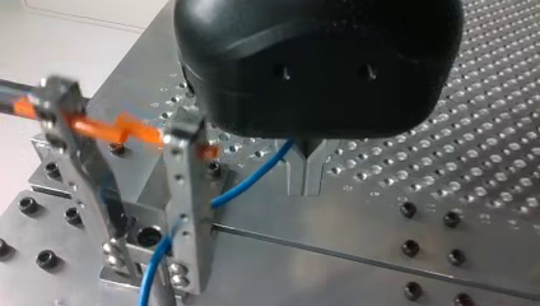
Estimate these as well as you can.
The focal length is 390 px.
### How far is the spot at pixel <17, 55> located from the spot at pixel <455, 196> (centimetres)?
about 157.2 cm

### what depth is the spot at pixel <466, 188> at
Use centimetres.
about 29.6 cm

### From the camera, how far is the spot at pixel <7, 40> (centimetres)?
about 143.1 cm

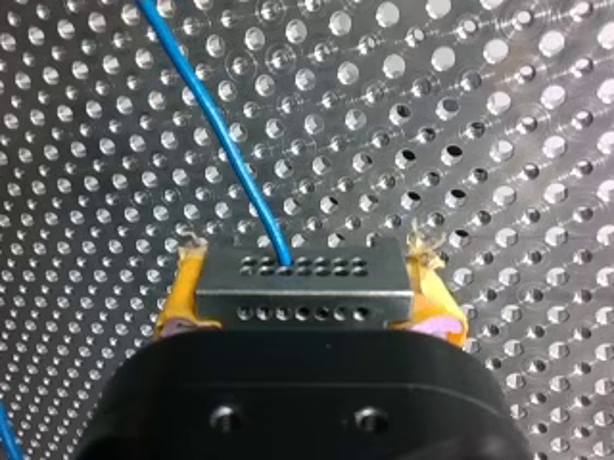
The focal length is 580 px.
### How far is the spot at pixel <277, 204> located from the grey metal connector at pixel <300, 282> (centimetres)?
about 18.0 cm

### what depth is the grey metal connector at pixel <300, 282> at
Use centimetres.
about 11.1 cm

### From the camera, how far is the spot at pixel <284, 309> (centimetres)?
about 11.1 cm

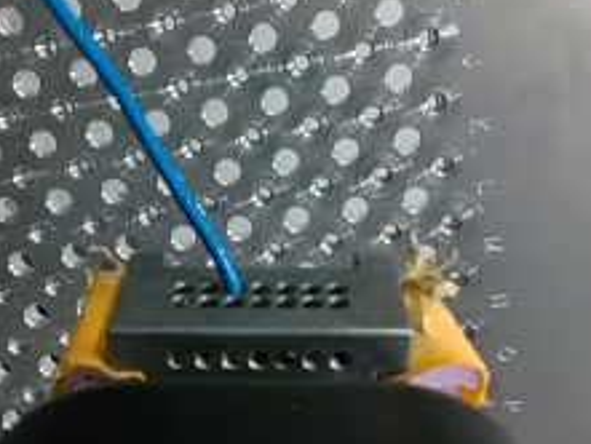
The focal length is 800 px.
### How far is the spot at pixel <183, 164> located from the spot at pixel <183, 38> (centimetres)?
about 4.2 cm

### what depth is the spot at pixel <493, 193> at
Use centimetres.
about 29.1 cm

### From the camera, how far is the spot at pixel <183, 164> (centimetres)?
about 27.6 cm

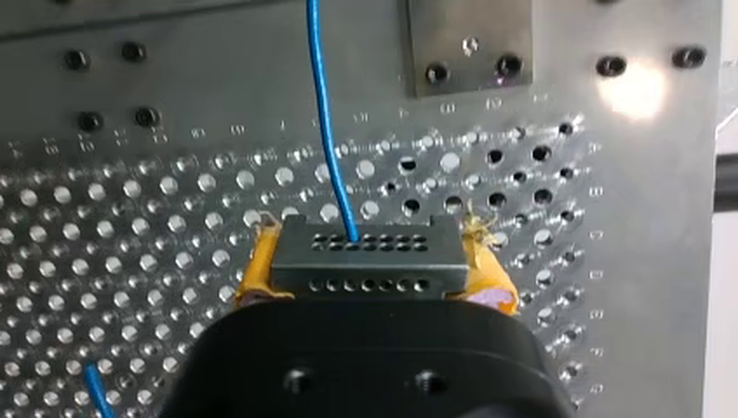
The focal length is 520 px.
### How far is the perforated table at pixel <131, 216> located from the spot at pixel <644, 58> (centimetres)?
about 25.6 cm

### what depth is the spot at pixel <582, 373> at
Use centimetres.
about 28.2 cm

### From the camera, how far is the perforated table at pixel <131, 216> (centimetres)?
about 27.4 cm

